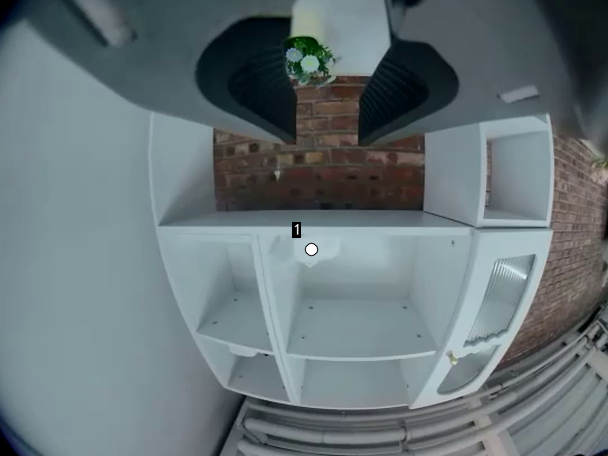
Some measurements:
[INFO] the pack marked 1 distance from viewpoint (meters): 0.293
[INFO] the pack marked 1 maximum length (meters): 0.125
